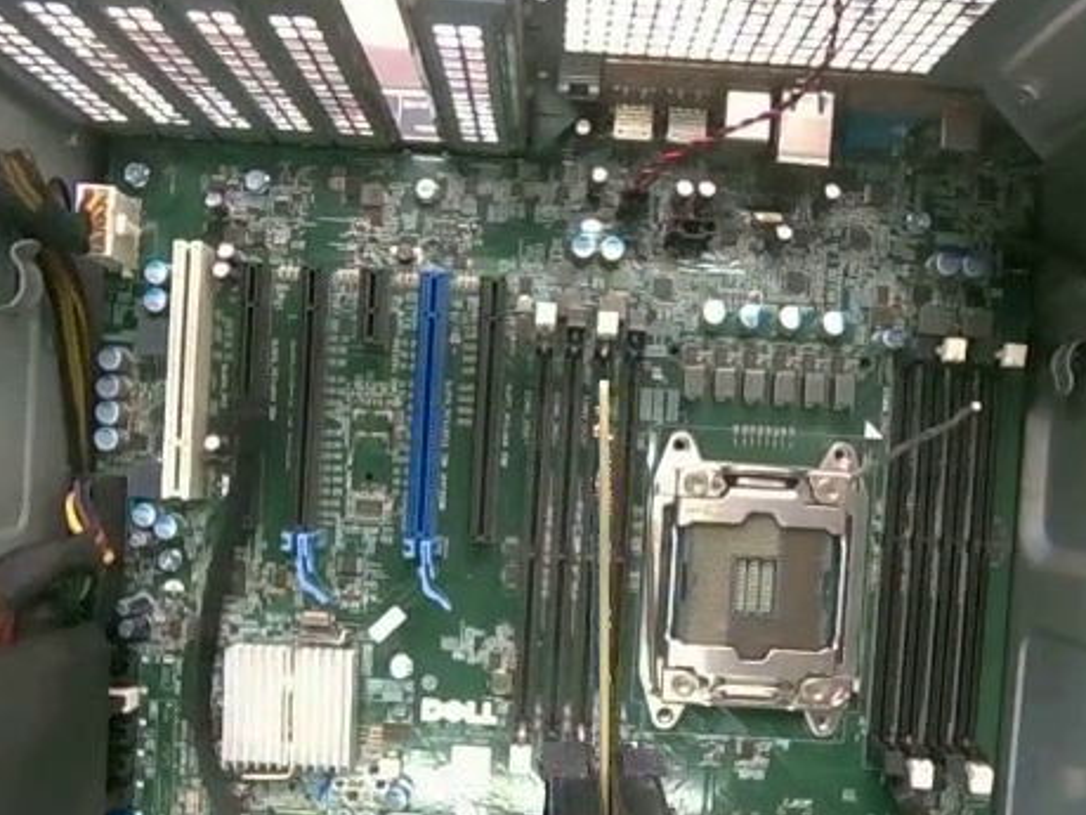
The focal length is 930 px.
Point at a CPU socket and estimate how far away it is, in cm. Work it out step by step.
Pixel: (754, 546)
Edges: (746, 707), (760, 467)
Apparent size = √((760 - 746)² + (707 - 467)²) = 240 px
True size ≈ 8.4 cm
Depth = focal length · true size / apparent size = 930 · 8.4 / 240 = 32.5 cm
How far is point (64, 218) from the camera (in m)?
0.27
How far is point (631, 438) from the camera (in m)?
0.32
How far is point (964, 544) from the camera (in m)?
0.33
